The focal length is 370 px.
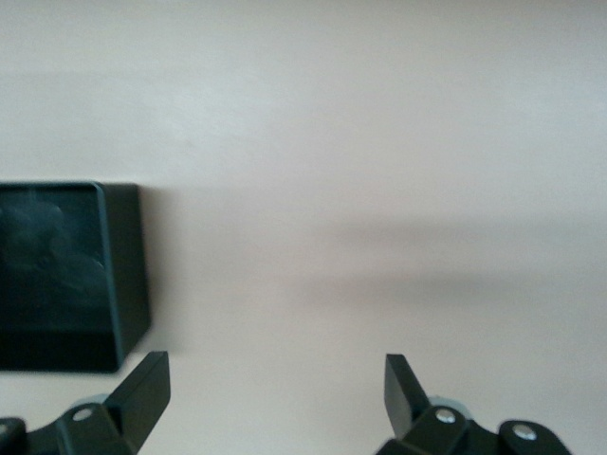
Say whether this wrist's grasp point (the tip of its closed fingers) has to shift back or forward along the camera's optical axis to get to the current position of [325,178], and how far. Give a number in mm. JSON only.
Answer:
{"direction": "forward", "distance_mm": 323}

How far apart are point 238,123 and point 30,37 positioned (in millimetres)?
295

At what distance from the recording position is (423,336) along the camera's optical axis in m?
0.520

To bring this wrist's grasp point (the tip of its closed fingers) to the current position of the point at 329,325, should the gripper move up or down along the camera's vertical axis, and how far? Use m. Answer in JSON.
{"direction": "down", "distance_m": 0.079}

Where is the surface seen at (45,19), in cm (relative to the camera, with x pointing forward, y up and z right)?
(47.2, 27.2, -33.7)

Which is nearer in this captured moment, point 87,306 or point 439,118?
point 439,118

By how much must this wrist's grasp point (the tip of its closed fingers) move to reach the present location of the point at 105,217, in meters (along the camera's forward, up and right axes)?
(0.247, 0.073, -0.215)

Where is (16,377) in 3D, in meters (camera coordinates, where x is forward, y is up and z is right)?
(0.576, -0.236, -0.458)

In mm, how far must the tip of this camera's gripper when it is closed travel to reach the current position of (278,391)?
431

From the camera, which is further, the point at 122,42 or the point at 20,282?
the point at 20,282

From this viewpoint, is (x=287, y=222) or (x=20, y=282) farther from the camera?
(x=20, y=282)

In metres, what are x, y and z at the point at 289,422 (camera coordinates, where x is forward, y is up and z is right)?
(0.560, -0.297, -0.025)

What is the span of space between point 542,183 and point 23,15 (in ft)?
2.314

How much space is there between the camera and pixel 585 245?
481 millimetres

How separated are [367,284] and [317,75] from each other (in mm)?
285

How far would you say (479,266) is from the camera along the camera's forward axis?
496mm

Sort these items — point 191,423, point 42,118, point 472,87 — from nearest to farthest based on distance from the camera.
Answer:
point 472,87 < point 42,118 < point 191,423

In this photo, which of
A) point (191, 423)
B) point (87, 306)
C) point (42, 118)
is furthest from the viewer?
point (191, 423)

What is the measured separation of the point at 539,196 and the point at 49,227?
0.671m

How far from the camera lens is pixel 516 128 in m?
0.459

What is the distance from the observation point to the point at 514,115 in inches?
17.97

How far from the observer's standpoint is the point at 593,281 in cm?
48.9

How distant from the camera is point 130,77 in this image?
0.478m

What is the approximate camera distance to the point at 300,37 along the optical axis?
45.6 centimetres

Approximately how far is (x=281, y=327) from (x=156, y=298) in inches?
7.35

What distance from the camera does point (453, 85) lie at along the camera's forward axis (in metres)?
0.455

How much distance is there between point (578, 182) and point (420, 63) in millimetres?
253
